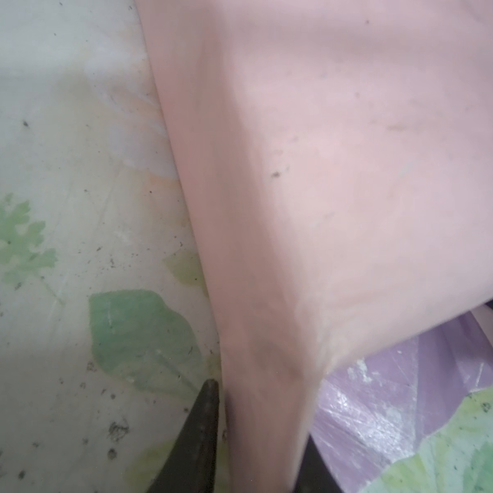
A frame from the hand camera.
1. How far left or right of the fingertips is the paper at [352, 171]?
2.2 cm to the right
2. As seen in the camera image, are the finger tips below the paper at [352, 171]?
yes
